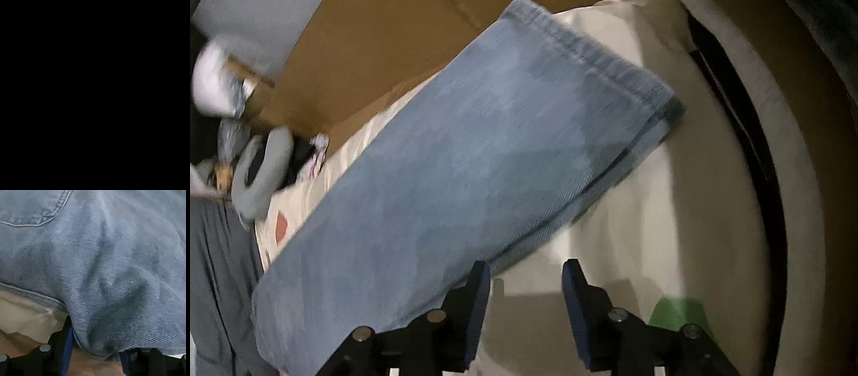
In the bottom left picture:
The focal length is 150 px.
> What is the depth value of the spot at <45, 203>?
Roughly 0.151 m.
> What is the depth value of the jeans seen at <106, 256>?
Roughly 0.136 m.
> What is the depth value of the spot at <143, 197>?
Roughly 0.185 m.
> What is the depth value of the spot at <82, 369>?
Roughly 0.111 m.
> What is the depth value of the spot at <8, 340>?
Roughly 0.114 m.
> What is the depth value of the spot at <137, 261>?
Roughly 0.141 m.
